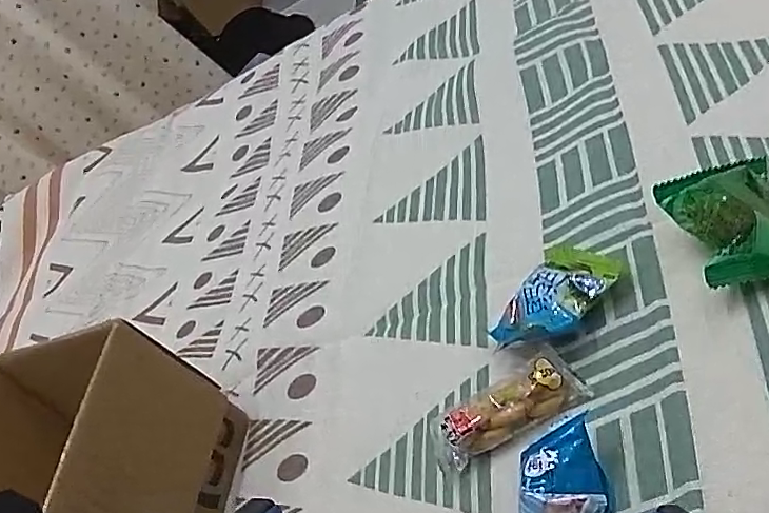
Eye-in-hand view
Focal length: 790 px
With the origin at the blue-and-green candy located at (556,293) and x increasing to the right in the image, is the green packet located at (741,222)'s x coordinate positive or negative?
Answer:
Positive
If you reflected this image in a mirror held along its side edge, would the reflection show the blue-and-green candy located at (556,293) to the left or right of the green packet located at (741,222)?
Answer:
Right
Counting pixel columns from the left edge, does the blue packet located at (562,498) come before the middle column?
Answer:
No
